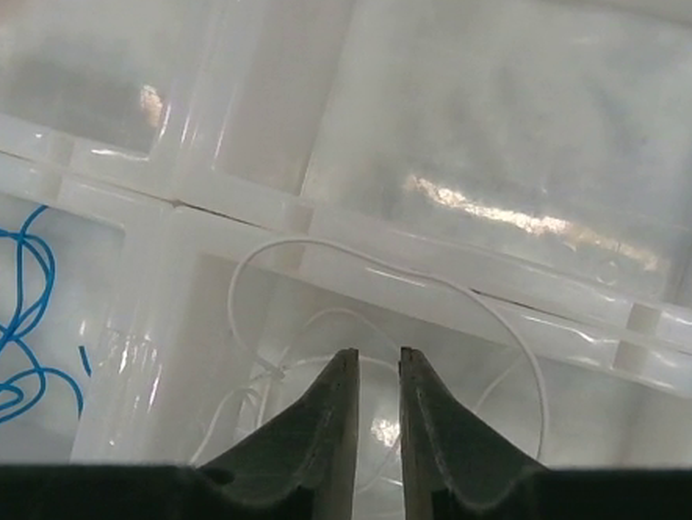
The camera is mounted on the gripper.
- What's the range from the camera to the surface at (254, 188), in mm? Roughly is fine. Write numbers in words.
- one hundred sixty-three millimetres
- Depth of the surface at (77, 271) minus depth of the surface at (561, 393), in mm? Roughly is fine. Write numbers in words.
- thirty-eight millimetres
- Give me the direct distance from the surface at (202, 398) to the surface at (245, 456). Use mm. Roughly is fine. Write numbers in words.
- one hundred twenty millimetres
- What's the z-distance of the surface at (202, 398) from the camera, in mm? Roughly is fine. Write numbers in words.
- one hundred ninety-seven millimetres
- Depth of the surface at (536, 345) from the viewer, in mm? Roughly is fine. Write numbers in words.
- one hundred forty-nine millimetres
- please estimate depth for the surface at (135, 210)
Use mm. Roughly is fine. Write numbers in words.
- one hundred seventy millimetres
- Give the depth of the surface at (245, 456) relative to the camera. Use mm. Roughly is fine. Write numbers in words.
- eighty-two millimetres
